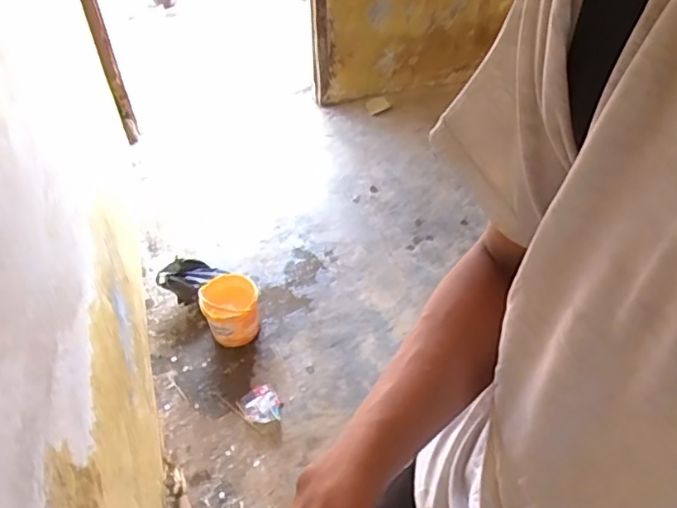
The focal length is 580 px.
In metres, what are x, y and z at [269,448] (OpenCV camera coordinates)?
(-0.170, 0.477, 1.455)

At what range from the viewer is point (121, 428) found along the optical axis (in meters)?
1.12

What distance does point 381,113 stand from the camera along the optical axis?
2.45 metres

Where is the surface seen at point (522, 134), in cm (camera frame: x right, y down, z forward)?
(10.4, -6.8, 32.5)

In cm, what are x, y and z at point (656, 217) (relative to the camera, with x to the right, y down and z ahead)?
(13.0, -1.5, 23.4)

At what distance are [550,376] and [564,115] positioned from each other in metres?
0.14

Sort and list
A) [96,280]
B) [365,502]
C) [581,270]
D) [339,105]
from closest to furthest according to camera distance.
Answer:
[581,270] → [365,502] → [96,280] → [339,105]

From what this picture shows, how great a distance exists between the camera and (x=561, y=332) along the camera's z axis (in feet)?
0.98

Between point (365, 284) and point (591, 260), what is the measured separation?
1.52 m

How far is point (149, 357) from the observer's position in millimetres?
1587

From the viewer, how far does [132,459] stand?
112.2 centimetres

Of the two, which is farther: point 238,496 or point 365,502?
point 238,496

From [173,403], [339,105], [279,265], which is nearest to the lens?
[173,403]

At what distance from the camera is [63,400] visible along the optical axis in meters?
0.83

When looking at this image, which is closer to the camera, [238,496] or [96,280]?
[96,280]

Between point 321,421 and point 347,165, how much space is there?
3.202 feet

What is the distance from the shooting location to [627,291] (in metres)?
0.25

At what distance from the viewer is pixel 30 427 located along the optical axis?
2.289 ft

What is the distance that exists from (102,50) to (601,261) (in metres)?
1.79

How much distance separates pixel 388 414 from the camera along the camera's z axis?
368 mm

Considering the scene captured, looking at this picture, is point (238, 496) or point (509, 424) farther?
point (238, 496)

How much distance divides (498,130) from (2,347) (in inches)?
23.54

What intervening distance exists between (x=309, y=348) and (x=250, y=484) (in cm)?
39.5
